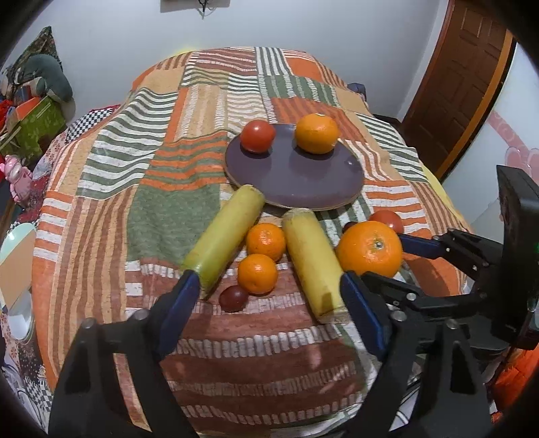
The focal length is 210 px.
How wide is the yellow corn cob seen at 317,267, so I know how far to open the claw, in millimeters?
Just about 35 millimeters.
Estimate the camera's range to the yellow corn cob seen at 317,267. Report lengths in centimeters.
It's 15.8 centimeters away.
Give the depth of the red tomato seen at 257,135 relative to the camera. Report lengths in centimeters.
Somewhere near 26.1 centimeters.
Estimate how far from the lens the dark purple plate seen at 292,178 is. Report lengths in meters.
It's 0.265 meters away.
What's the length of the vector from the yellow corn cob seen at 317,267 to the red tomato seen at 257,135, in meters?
Best guess: 0.188 meters.
